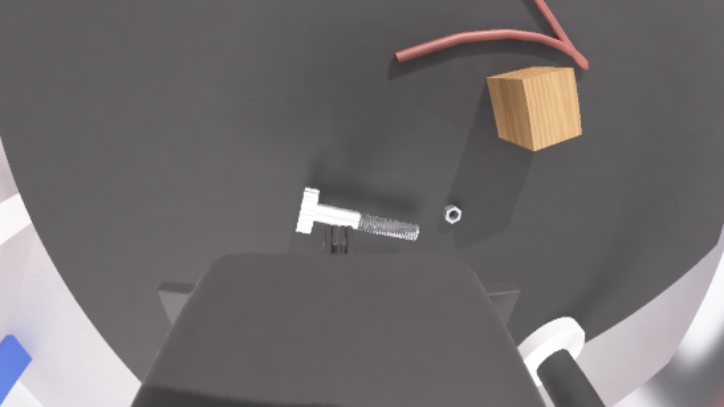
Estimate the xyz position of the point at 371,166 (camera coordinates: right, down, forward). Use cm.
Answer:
(0.6, -2.0, 16.8)

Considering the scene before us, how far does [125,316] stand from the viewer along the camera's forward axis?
0.626 ft

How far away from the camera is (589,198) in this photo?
19.6 cm

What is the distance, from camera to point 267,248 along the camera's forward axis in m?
0.180

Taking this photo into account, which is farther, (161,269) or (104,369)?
(104,369)

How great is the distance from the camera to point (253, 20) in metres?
0.131

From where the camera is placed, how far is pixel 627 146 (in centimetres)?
18.3

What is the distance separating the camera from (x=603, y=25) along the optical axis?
14.6 cm

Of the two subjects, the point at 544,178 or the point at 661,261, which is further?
the point at 661,261

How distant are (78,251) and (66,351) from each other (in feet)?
8.153

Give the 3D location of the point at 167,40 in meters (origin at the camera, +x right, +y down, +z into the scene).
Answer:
(-0.104, -0.090, 0.127)

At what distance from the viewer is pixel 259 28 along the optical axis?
13.3 cm

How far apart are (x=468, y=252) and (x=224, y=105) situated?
176 millimetres

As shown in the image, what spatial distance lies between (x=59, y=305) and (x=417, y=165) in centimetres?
222.8

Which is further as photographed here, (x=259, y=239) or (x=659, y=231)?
(x=659, y=231)

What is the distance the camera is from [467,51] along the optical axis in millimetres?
149

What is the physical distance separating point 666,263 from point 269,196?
1.523ft
